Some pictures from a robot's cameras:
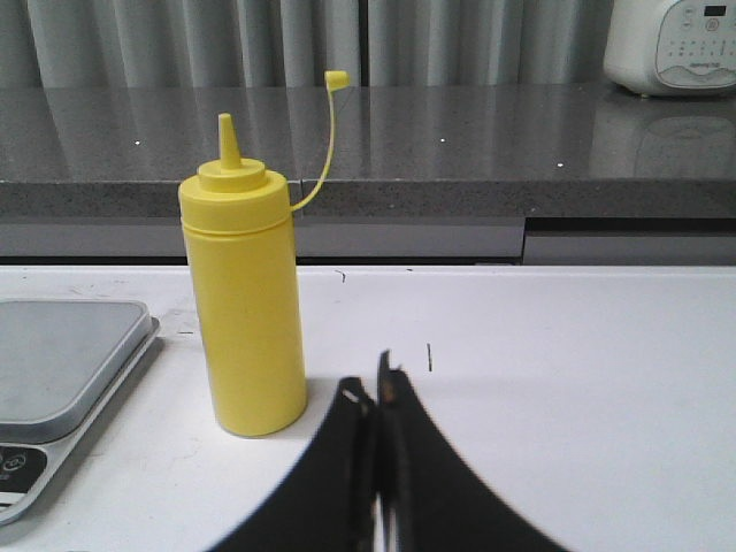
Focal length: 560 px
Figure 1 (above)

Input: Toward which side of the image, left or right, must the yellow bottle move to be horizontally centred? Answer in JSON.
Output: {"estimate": "right"}
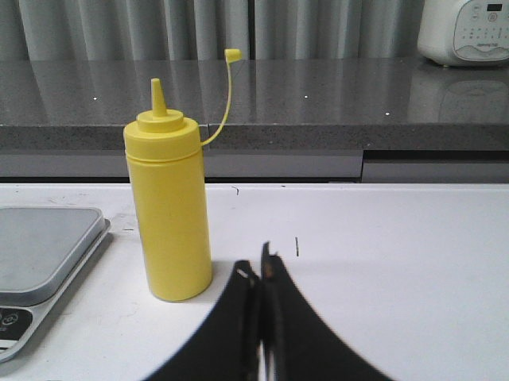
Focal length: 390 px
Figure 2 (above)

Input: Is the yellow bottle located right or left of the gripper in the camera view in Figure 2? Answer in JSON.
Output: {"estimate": "left"}
